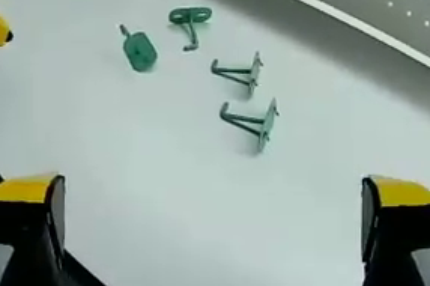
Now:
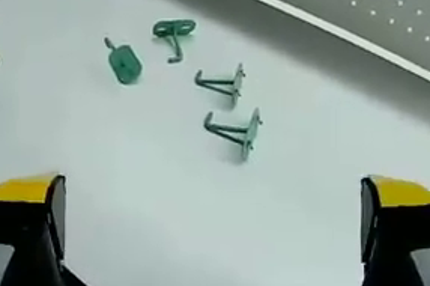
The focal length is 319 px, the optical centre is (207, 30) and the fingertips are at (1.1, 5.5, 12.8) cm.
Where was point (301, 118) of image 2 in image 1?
[317, 109]
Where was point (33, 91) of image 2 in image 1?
[46, 77]
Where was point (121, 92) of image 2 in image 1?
[135, 80]
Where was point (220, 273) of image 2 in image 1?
[231, 265]
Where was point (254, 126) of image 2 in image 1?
[271, 116]
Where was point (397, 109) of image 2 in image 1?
[410, 103]
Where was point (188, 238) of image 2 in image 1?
[200, 229]
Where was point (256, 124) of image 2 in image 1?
[273, 115]
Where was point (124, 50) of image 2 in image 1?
[139, 37]
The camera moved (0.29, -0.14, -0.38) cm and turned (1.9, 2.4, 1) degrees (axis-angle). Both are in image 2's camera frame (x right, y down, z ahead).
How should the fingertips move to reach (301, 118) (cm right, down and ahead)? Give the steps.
Match in image 1: (317, 109)
Lens distortion: too large to triangulate
Estimated depth ≈ 26.8 cm
Right of the camera ≈ 8.3 cm
Down from the camera ≈ 7.8 cm
Offset = (right, down, depth) − fingertips = (8.3, 7.8, 26.8) − (1.1, 5.5, 12.8) = (7.2, 2.3, 14.0) cm
Between the fingers? no
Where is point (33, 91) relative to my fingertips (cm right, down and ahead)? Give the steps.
Match in image 1: (46, 77)
Lens distortion: too large to triangulate
Estimated depth ≈ 25.1 cm
Right of the camera ≈ -15.6 cm
Down from the camera ≈ 5.4 cm
Offset = (right, down, depth) − fingertips = (-15.6, 5.4, 25.1) − (1.1, 5.5, 12.8) = (-16.7, -0.1, 12.3) cm
Between the fingers? no
